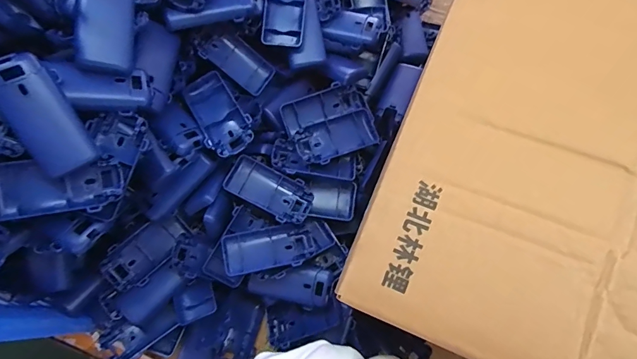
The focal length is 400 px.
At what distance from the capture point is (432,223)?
28.1 cm

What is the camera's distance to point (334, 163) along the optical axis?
1.490 ft

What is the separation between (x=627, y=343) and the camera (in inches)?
9.74

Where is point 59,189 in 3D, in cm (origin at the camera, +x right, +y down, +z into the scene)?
(-22.2, 0.8, 33.9)

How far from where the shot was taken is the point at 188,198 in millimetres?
433

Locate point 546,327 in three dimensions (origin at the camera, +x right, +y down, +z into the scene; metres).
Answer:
(0.148, 0.096, 0.256)

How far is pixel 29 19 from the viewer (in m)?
0.34

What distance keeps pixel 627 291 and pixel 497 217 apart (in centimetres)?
8.9

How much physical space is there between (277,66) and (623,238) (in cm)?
37.1

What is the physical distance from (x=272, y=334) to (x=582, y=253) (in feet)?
1.10

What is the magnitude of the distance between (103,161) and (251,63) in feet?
0.68

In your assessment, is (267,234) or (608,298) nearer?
(608,298)

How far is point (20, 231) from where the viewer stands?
351 mm

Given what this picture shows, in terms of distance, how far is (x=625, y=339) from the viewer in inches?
9.77

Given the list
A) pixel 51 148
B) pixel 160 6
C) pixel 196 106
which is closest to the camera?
pixel 51 148

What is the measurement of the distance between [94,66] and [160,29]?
93 millimetres

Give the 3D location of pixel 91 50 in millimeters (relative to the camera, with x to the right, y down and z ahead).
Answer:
(-186, -106, 324)

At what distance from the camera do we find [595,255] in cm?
26.2

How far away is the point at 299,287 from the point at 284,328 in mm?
68

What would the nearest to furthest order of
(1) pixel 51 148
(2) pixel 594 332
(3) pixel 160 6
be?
(2) pixel 594 332 < (1) pixel 51 148 < (3) pixel 160 6

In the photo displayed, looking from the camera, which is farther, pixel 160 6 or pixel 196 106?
pixel 196 106

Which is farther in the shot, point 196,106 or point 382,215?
point 196,106

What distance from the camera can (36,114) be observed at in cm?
30.6
